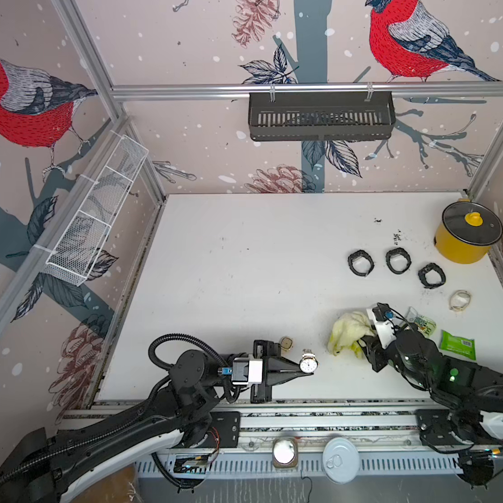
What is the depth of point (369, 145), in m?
1.134
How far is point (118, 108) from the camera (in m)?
0.965
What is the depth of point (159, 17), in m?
0.833
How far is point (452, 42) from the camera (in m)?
0.877
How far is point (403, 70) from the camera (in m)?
0.935
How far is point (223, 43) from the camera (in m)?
0.876
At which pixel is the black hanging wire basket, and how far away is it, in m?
(294, 117), 1.083 m
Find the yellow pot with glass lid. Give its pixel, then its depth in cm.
(465, 231), 98.5 cm
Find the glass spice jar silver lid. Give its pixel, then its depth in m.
(285, 448), 0.635 m
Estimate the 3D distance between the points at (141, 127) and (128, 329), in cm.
61.9
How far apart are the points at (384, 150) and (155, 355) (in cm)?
94.0
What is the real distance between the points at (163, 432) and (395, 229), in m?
0.870
